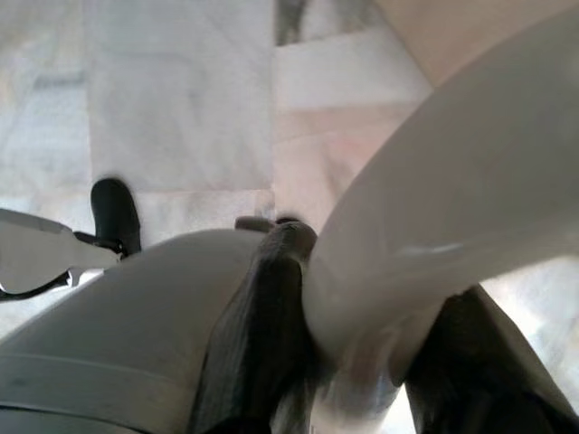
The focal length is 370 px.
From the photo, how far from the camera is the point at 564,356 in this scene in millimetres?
671

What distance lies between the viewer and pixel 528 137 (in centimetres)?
6.0

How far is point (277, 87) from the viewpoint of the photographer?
606mm

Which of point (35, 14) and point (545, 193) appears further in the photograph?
point (35, 14)

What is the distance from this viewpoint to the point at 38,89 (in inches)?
24.88

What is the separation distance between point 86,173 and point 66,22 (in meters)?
0.252

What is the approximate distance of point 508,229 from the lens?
6.2 centimetres

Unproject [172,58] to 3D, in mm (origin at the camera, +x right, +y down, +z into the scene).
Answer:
(-194, -256, 608)

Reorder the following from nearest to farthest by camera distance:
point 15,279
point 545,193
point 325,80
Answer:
point 545,193 < point 15,279 < point 325,80

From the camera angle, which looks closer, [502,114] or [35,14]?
[502,114]

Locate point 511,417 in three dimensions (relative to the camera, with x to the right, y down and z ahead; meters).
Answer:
(0.037, 0.034, 0.061)

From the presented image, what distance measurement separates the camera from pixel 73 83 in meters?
0.626

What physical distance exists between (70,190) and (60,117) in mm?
126

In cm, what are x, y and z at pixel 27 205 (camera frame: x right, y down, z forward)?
(-47.4, -1.3, 66.3)

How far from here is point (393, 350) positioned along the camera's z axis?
63mm

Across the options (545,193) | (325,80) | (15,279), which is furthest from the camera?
(325,80)

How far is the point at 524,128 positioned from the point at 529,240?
0.020 metres

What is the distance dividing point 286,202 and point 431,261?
0.565 metres

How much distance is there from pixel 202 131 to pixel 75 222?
0.287 metres

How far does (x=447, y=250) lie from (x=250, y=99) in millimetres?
586

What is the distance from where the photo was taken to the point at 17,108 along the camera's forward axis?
63.9cm

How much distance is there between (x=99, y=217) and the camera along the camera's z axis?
603 millimetres

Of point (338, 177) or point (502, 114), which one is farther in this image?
point (338, 177)
